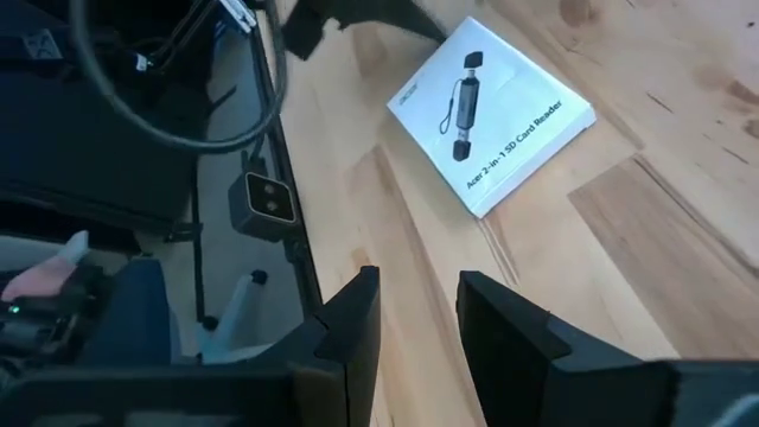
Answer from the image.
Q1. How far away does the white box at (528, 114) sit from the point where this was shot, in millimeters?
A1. 218 mm.

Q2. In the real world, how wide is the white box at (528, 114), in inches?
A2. Roughly 3 in.

